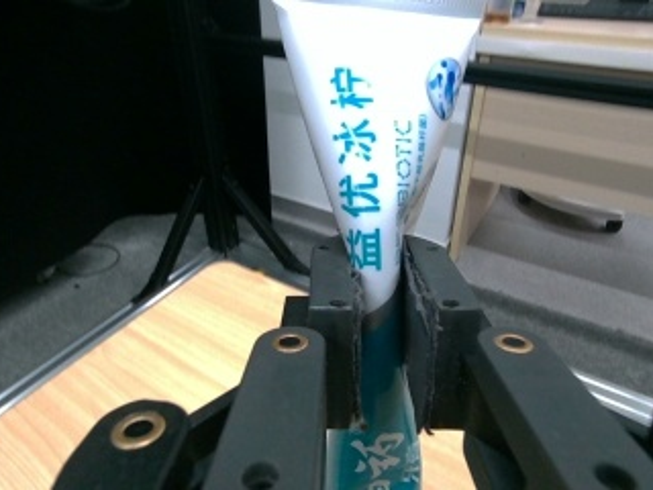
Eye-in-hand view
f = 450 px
Which is further into the scene, pixel x=82, y=325 or pixel x=92, y=388? Pixel x=82, y=325, it's more distant.
Which is further into the scene, pixel x=539, y=237 or pixel x=76, y=56? Pixel x=539, y=237, it's more distant.
Which is further into the scene, pixel x=321, y=258 or pixel x=227, y=219? Pixel x=227, y=219, it's more distant.
what is distance of pixel x=39, y=201 to the camera The depth is 4.4 ft.
